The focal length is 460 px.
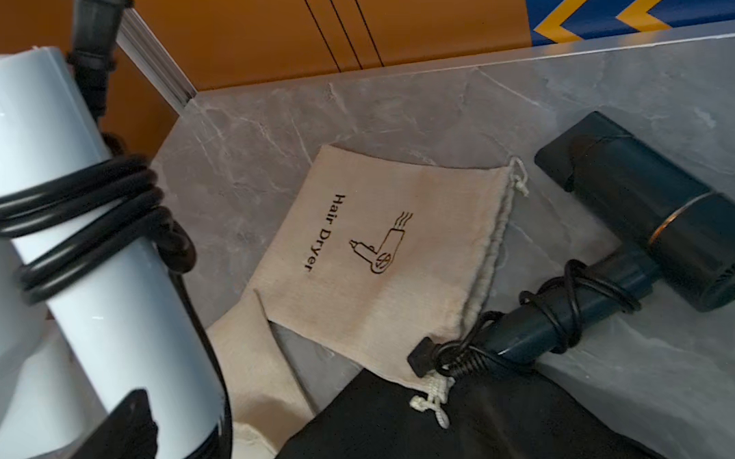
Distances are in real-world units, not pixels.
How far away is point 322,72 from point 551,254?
443mm

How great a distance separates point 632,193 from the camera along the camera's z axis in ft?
1.197

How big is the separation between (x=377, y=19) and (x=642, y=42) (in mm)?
304

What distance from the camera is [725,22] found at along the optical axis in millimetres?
481

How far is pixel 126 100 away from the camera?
733mm

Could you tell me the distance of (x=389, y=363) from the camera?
0.418m

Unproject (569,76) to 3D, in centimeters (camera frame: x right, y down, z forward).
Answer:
(21.7, -15.9, 51.4)

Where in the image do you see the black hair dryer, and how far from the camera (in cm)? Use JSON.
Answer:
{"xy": [660, 219], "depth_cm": 34.7}

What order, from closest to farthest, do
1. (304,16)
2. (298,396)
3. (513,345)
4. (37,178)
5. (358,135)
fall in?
(37,178)
(513,345)
(298,396)
(358,135)
(304,16)

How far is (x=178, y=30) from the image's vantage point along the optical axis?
711mm

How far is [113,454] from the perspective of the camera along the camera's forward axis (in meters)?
0.079

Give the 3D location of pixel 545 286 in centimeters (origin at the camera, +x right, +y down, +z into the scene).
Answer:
(13.2, 3.6, 38.1)

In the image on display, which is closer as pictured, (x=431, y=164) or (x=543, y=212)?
(x=543, y=212)

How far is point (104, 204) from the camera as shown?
4.75 inches

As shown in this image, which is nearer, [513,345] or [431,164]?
[513,345]

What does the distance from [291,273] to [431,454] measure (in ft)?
0.700

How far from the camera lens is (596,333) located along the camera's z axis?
387 mm

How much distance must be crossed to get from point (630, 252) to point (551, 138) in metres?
0.158
